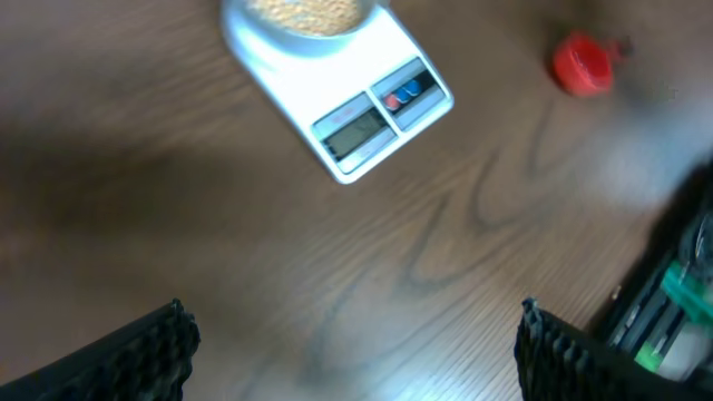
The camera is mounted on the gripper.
(1) Does the TCP fall short of the display at (368,124) after 40 centimeters along its heading?
Solution: no
(2) Figure out the distance from the fingertips to the scale at (362,94).
Solution: 28.1 centimeters
(3) how far left-right is the display at (368,124) relative to the hand
Solution: 0.9 centimeters to the right
